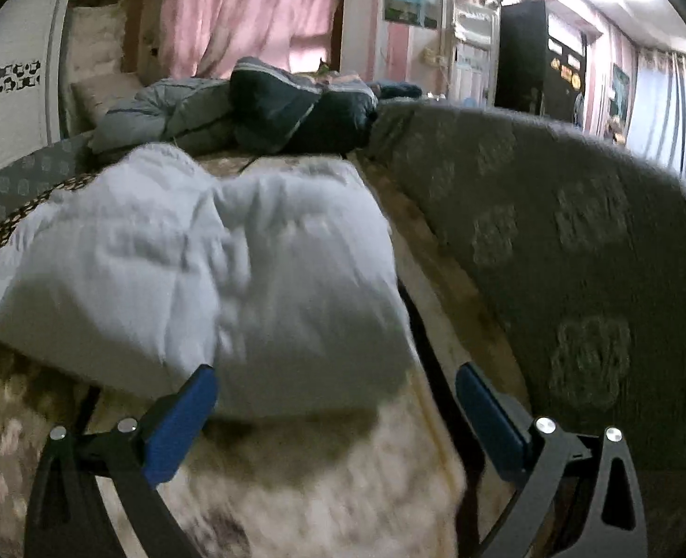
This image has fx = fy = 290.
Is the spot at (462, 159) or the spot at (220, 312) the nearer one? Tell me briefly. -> The nearer one is the spot at (220, 312).
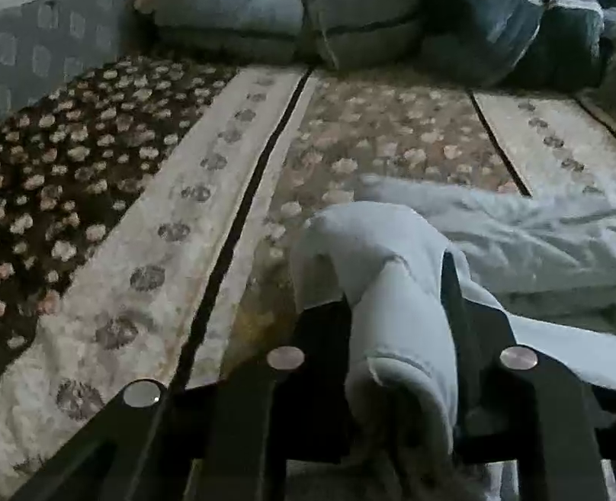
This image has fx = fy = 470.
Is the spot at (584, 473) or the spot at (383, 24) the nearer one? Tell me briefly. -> The nearer one is the spot at (584, 473).
